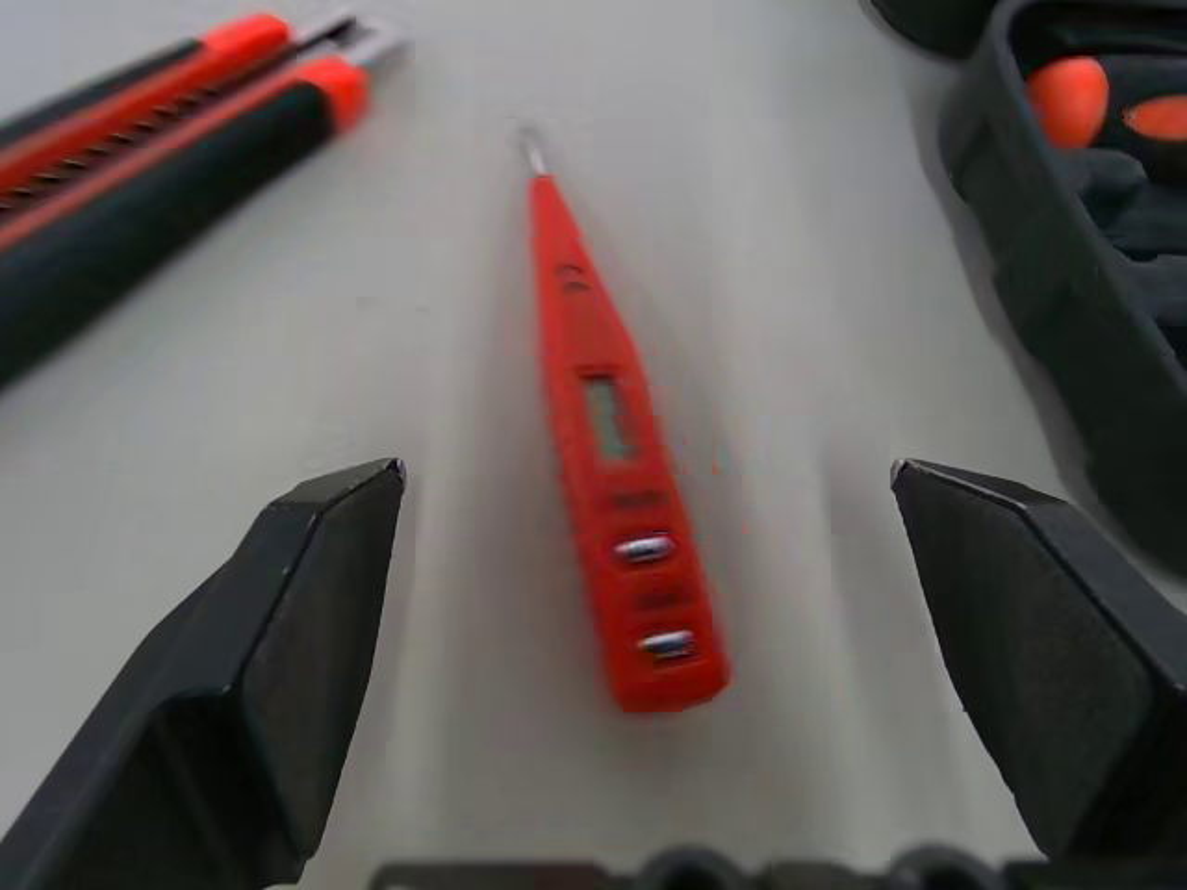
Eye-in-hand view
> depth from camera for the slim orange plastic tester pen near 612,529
11.1 cm
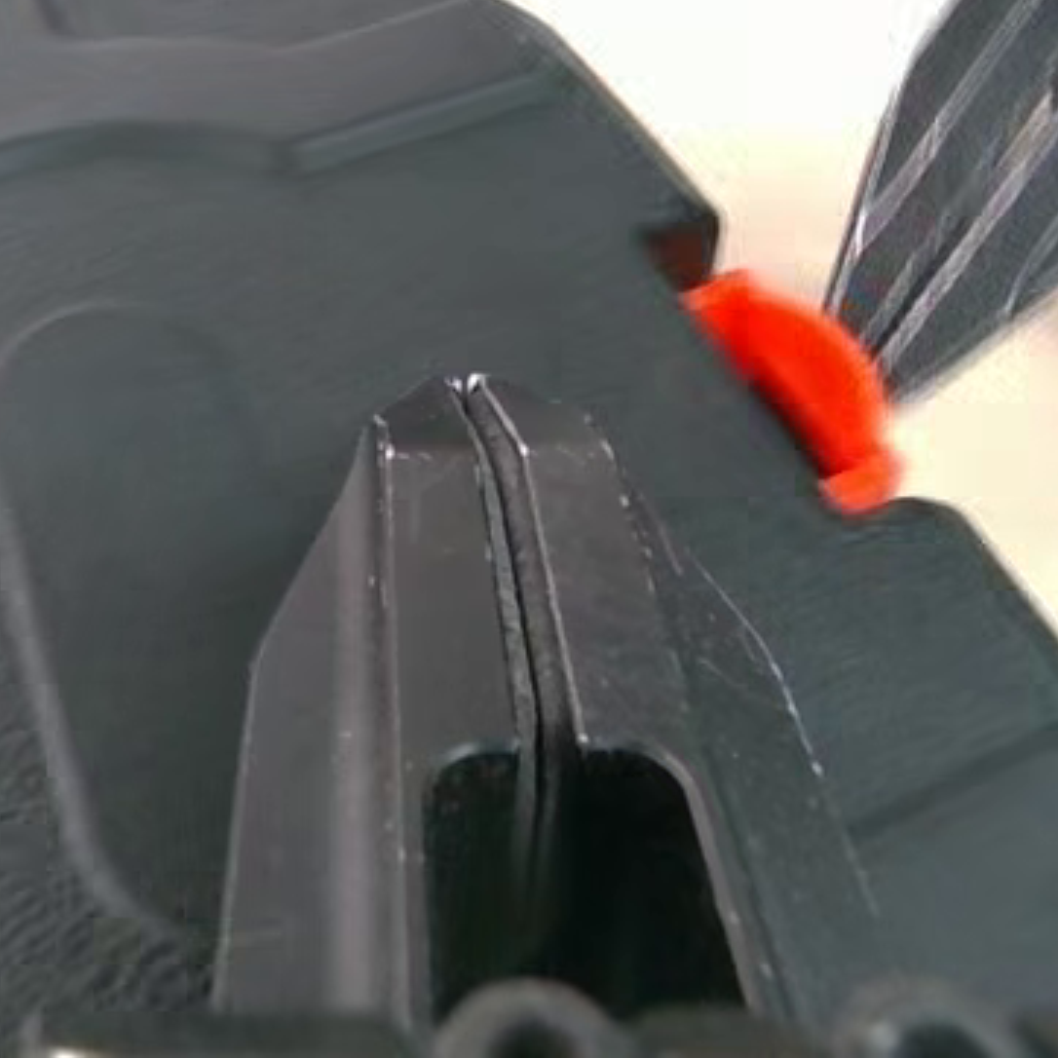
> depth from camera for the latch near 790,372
11.6 cm
